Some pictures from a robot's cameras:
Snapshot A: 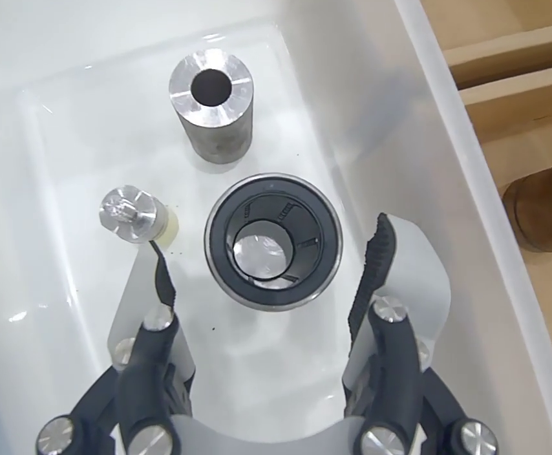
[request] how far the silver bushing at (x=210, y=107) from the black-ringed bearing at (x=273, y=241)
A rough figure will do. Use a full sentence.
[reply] As the crow flies, the silver bushing at (x=210, y=107) to the black-ringed bearing at (x=273, y=241) is 8 cm.
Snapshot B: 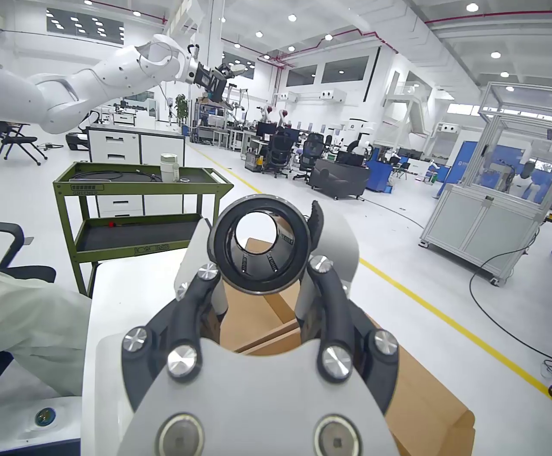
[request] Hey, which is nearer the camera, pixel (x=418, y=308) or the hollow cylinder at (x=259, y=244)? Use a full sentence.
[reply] Of pixel (x=418, y=308) and the hollow cylinder at (x=259, y=244), nearest the camera position is the hollow cylinder at (x=259, y=244).
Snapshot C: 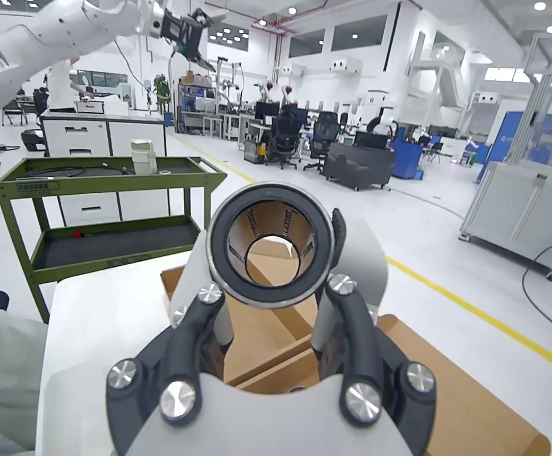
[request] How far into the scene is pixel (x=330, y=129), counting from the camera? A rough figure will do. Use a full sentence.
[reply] The distance between the lens and pixel (x=330, y=129) is 426 cm.
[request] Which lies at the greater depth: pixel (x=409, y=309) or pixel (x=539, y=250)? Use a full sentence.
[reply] For pixel (x=409, y=309) versus pixel (x=539, y=250), the deeper object is pixel (x=539, y=250).
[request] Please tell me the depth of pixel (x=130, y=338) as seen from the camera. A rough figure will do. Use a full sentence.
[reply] From the lens, pixel (x=130, y=338) is about 50 cm away.
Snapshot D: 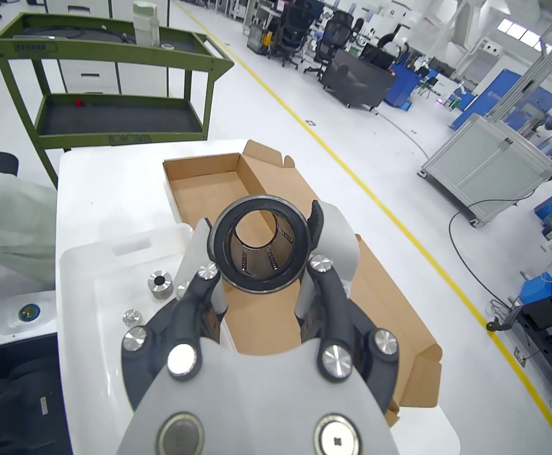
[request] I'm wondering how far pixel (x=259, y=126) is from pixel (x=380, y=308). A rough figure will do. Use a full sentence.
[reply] A string stretched from pixel (x=380, y=308) to pixel (x=259, y=126) would measure 196 cm.
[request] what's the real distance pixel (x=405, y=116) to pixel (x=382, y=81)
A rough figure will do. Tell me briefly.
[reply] Straight-line distance, pixel (x=405, y=116) to pixel (x=382, y=81): 153 cm.
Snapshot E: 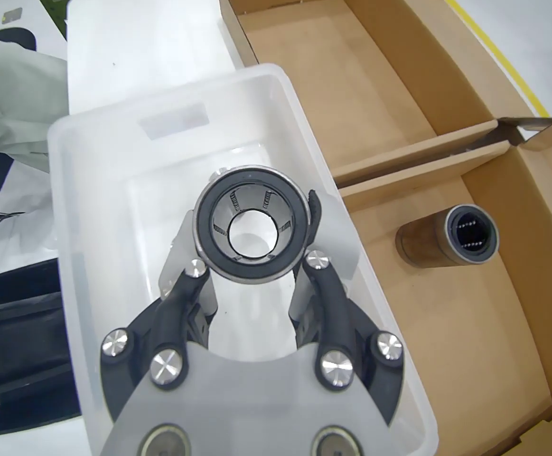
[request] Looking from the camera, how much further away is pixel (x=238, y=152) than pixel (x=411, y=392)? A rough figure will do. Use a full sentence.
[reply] The distance from the camera to pixel (x=238, y=152) exceeds that to pixel (x=411, y=392) by 13 cm.
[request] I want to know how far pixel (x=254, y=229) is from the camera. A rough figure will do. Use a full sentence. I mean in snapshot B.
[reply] Relative to the camera, pixel (x=254, y=229) sits at a depth of 224 cm.
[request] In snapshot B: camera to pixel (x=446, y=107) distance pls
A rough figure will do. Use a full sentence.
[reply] From the lens, pixel (x=446, y=107) is about 618 cm away.
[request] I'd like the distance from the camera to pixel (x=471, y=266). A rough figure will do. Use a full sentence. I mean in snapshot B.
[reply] The scene depth at pixel (x=471, y=266) is 236 cm.
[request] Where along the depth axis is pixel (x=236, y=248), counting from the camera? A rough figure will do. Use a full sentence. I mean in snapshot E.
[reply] Looking through the camera, pixel (x=236, y=248) is about 24 cm away.
